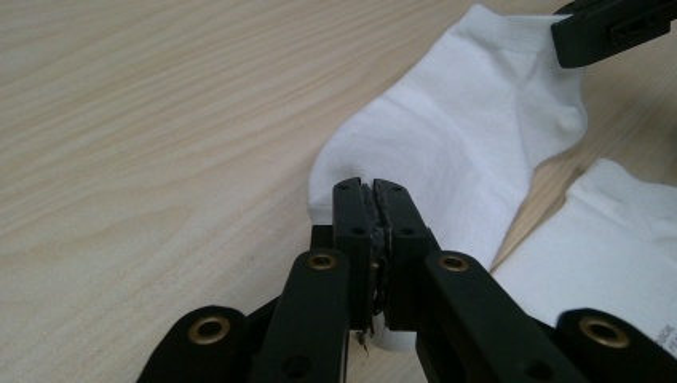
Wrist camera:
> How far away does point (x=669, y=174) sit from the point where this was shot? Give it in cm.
around 19.7 centimeters
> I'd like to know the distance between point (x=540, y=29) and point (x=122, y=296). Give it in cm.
around 20.7 centimeters
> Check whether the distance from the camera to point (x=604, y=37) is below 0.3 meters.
yes
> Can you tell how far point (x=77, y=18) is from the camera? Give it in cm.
around 19.2 centimeters
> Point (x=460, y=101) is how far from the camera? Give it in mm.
around 174 millimeters
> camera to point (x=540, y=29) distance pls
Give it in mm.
around 160 millimeters
